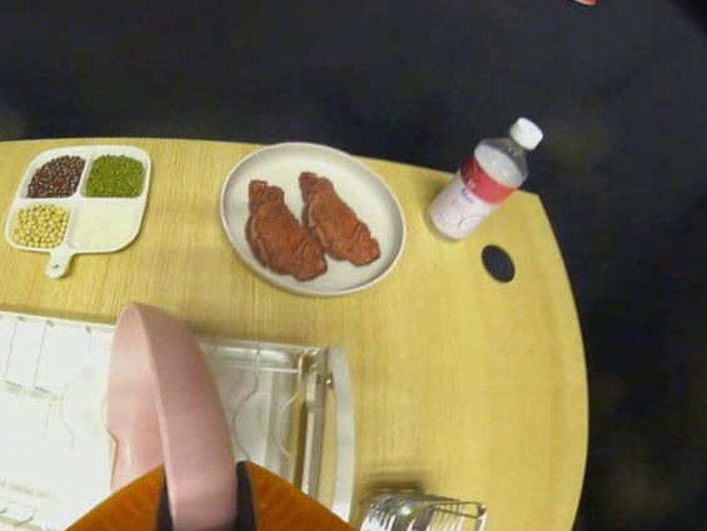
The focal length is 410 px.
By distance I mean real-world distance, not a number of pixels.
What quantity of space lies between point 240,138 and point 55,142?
0.247 meters

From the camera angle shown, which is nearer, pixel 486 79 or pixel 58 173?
pixel 58 173

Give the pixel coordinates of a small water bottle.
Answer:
(481, 180)

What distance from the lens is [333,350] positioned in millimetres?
272

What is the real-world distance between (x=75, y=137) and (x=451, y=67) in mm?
530

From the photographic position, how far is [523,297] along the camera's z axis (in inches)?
18.75

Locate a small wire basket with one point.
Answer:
(422,525)

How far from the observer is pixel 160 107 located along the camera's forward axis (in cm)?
46.0

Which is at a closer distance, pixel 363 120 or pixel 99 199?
pixel 99 199

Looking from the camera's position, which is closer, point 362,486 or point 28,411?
point 28,411

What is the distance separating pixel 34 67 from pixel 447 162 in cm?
58.5

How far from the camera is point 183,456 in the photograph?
9.6cm

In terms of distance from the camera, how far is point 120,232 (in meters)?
0.342

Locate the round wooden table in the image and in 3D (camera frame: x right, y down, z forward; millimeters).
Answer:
(466,385), at (123, 132, 397)

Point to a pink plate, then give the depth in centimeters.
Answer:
[170,423], 10.2 centimeters

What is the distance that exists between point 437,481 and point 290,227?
318mm

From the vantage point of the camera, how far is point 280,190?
42.0 centimetres

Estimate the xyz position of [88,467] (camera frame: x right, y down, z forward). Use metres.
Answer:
(-0.196, 0.186, 0.235)

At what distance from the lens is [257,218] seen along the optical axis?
0.390m

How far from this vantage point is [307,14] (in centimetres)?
36.4

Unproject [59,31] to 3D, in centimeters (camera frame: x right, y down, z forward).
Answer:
(-29.9, -33.7, 31.6)
